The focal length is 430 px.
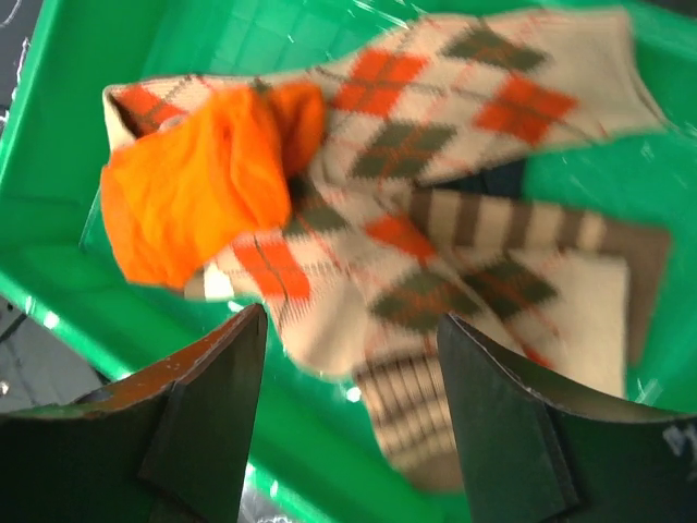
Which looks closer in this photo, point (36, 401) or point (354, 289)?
point (354, 289)

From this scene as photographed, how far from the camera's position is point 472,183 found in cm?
20.9

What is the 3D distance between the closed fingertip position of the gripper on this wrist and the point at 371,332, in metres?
0.055

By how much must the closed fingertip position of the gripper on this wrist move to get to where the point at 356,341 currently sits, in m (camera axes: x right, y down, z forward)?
(0.004, 0.017, 0.055)

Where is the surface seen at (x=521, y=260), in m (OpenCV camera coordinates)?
(0.082, -0.003, 0.207)

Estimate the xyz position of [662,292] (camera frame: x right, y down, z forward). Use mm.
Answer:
(144, 12, 196)

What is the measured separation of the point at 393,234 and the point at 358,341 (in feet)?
0.175

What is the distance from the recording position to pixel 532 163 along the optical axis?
0.685 feet

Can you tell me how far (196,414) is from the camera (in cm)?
8.6

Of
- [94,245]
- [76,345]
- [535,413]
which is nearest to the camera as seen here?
[535,413]

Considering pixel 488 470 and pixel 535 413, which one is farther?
pixel 488 470

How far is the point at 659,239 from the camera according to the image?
0.628ft

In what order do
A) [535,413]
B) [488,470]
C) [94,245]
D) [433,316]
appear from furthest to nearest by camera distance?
1. [94,245]
2. [433,316]
3. [488,470]
4. [535,413]

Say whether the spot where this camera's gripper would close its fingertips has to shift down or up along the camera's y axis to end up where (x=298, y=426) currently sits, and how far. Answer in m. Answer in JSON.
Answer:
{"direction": "down", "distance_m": 0.070}

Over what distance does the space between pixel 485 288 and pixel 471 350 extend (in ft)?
0.354

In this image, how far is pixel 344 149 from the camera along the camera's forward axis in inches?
8.36

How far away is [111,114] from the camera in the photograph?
22.8cm

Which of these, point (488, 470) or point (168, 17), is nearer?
point (488, 470)

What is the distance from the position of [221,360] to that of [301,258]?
0.106 m

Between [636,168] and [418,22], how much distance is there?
12.2cm

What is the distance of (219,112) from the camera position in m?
0.190

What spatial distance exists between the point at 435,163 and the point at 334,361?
0.107 m

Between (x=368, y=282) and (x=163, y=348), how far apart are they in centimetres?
13.1

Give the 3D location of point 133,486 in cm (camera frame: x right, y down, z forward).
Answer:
(-3.3, 3.3, 6.3)

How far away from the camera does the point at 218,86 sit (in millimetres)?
224

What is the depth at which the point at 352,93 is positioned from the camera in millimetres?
213

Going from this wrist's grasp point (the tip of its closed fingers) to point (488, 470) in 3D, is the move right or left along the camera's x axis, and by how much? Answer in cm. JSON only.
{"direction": "right", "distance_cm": 3.2}
